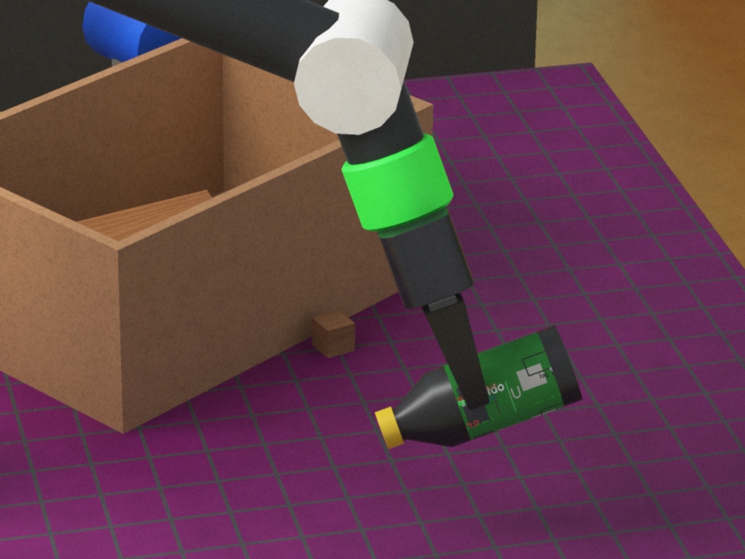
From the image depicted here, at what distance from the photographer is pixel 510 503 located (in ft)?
8.12

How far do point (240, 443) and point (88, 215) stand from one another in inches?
14.21

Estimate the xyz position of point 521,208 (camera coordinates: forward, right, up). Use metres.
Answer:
(2.931, 0.140, 0.067)

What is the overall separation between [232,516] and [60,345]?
235 millimetres

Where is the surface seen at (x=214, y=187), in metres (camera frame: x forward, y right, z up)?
(2.937, -0.149, 0.087)

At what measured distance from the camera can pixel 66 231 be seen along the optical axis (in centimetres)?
251.9

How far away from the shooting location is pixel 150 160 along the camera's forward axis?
285.6 cm

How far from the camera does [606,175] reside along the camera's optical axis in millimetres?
2994

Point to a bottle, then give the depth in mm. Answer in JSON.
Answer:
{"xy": [511, 387], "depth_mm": 2353}

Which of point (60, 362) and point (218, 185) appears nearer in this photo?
point (60, 362)

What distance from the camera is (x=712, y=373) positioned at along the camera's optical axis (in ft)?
8.73

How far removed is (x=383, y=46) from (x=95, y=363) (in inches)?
17.09

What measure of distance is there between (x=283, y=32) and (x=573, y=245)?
25.59 inches

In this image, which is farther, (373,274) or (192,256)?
(373,274)

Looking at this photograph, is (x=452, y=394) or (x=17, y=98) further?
(x=17, y=98)

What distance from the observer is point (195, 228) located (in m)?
2.54

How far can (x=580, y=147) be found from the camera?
3.05 m

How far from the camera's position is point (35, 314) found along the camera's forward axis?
2.59 metres
